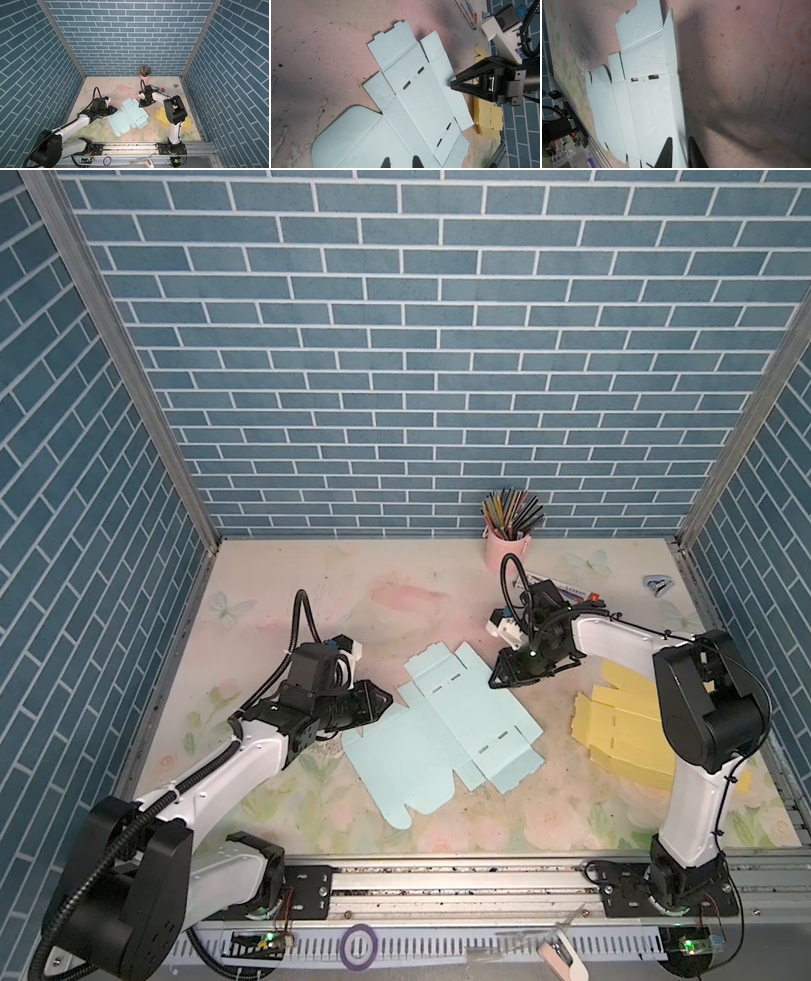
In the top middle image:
Operator: Which of the blue sheet at (x=419, y=104) and the spot at (x=294, y=131) is at the greater distance from the camera?
A: the blue sheet at (x=419, y=104)
B: the spot at (x=294, y=131)
Robot: A: the blue sheet at (x=419, y=104)
Operator: Which is closer to where the photo was taken from, the spot at (x=479, y=75) or the spot at (x=484, y=118)?
A: the spot at (x=484, y=118)
B: the spot at (x=479, y=75)
Robot: B: the spot at (x=479, y=75)
Operator: 20 cm — is the spot at (x=436, y=112) closer than that to the camera?
A: Yes
B: No
Robot: B: No
Operator: Depth of the spot at (x=318, y=5) from the viewer?
A: 14.4 cm
B: 46.9 cm
C: 26.0 cm
Robot: A: 14.4 cm
